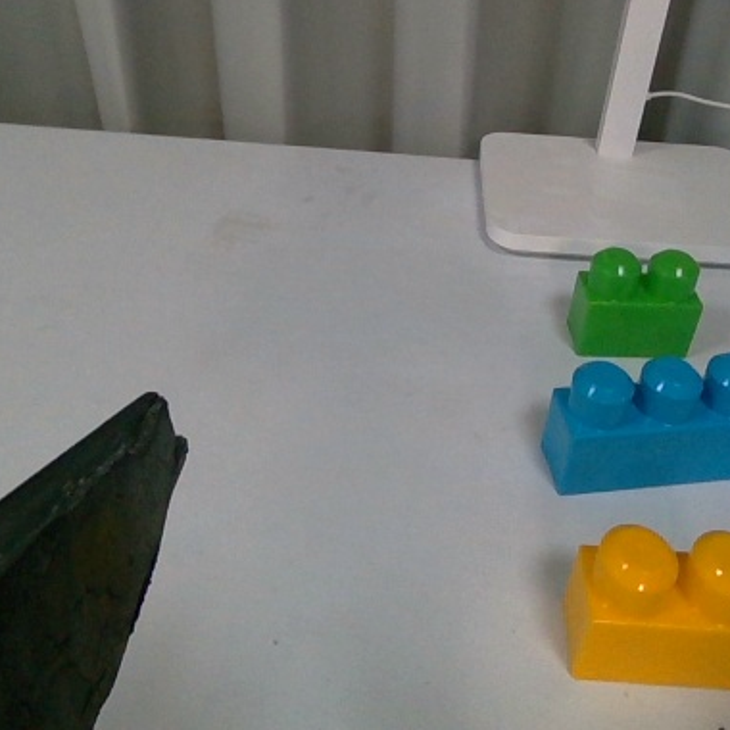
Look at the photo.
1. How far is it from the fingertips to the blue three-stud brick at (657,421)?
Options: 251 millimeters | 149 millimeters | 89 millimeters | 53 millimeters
251 millimeters
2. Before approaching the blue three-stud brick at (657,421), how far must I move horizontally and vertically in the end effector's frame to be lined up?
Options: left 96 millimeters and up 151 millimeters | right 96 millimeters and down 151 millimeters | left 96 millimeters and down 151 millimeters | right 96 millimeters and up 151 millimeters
right 96 millimeters and down 151 millimeters
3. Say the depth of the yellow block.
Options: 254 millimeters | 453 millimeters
254 millimeters
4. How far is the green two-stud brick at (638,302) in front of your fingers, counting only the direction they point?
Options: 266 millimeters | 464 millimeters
266 millimeters
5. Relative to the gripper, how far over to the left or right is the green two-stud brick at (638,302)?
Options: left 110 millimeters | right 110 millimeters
right 110 millimeters
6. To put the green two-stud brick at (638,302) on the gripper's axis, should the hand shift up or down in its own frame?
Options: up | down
down
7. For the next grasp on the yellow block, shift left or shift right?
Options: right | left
right
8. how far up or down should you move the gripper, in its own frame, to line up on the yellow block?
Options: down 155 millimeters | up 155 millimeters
down 155 millimeters
